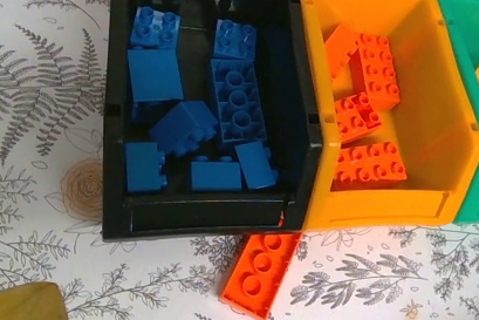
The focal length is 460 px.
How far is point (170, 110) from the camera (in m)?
0.304
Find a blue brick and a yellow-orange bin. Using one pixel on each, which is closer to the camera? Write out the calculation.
Blue brick: pixel (189, 126), depth ≈ 28.2 cm
Yellow-orange bin: pixel (433, 129), depth ≈ 34.7 cm
Compare the depths: 28.2 < 34.7
Closer to the camera: blue brick
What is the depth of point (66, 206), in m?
0.278
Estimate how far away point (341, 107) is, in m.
0.351
